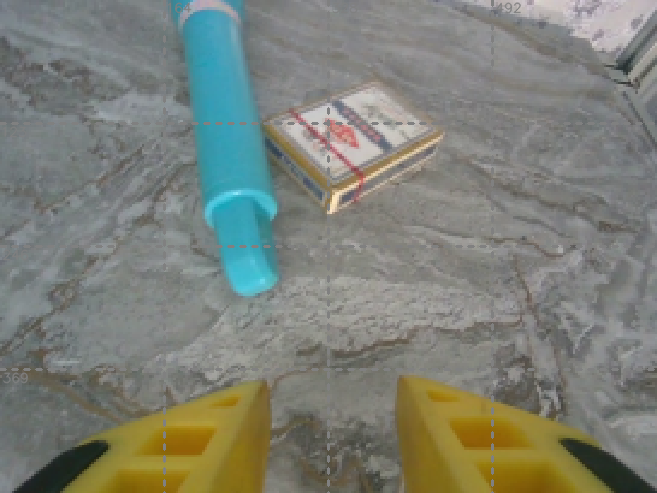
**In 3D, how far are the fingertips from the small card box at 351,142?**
149 millimetres

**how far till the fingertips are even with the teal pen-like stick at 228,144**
111 millimetres

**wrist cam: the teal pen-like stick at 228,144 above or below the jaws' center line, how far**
Up by 37 millimetres

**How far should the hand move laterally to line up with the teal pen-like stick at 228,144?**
Left by 46 millimetres

